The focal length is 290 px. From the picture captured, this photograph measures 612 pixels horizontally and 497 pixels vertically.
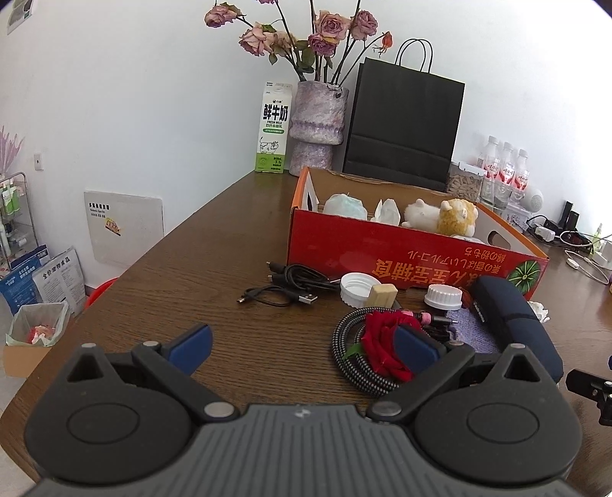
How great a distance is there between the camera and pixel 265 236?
0.372 m

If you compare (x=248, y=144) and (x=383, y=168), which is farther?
(x=248, y=144)

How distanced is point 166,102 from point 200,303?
0.793 m

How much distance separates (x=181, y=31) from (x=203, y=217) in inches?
27.68

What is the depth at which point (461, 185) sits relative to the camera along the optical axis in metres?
0.633

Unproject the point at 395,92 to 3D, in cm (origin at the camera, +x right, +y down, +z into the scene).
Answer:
(21.5, -38.3, 56.6)

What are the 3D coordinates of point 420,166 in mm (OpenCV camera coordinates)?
(282, -215, 625)

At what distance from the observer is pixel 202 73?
67.9cm

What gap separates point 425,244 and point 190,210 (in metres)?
0.812

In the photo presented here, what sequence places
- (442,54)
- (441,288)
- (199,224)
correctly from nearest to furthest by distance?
(441,288), (199,224), (442,54)

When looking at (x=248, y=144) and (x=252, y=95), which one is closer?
(x=252, y=95)

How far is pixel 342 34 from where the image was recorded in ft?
1.486

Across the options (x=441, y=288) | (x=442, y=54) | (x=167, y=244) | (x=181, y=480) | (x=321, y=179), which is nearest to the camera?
(x=181, y=480)

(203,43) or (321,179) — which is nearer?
(321,179)

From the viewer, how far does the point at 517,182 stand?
25.52 inches

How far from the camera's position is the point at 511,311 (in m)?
0.213

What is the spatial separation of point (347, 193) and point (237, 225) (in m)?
0.196

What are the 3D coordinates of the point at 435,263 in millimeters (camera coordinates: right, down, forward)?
(135, 8, 271)

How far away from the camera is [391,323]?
192 millimetres

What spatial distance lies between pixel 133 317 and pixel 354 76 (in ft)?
2.377

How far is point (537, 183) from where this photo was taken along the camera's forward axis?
0.675 meters

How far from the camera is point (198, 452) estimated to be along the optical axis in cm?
4.3

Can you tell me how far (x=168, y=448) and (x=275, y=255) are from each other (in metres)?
0.290
